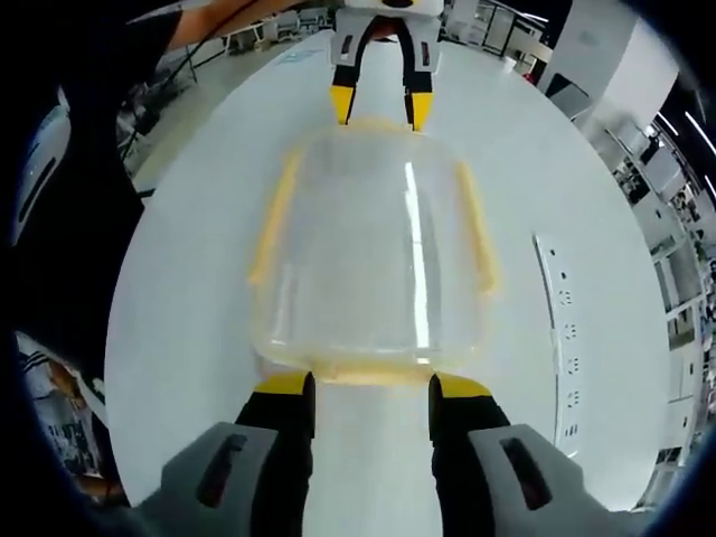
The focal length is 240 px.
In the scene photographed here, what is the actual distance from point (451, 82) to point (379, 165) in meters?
0.481

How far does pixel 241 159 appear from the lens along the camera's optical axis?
27.1cm

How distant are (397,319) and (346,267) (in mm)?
66

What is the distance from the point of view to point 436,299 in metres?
0.212

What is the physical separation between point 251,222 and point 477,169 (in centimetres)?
30.8

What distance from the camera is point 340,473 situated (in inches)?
5.64

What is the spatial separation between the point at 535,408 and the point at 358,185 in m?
0.318

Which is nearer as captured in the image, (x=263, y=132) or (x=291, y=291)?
(x=291, y=291)

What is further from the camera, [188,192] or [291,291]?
[188,192]

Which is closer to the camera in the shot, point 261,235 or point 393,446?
point 393,446

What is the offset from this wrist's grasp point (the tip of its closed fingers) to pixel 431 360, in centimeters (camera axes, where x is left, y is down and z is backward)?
(-4.1, 2.0, -6.2)

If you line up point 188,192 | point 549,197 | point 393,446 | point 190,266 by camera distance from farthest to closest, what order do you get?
point 549,197 > point 188,192 > point 190,266 > point 393,446

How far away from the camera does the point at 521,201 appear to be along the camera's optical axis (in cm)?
27.9

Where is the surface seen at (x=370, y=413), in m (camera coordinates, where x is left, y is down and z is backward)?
(0.000, 0.114, -0.168)

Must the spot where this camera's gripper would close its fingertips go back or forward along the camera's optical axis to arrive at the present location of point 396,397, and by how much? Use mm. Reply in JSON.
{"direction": "forward", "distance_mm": 47}

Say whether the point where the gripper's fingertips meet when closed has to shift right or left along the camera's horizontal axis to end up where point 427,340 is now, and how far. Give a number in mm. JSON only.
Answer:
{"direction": "right", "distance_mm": 39}

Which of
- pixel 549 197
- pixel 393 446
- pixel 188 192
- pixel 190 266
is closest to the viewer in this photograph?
pixel 393 446

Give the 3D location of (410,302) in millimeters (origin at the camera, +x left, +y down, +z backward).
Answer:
(-35, 26, -209)

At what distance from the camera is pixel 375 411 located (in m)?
0.169

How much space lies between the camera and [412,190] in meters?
0.263

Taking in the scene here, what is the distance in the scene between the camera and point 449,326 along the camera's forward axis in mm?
203

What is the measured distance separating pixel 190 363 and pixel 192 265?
104 mm

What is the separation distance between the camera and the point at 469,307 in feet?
0.692

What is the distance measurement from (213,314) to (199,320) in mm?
18

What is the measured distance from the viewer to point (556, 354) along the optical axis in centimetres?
19.4

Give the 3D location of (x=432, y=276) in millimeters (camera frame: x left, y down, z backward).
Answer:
(-59, 3, -221)

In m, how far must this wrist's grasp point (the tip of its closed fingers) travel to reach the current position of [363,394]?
0.066
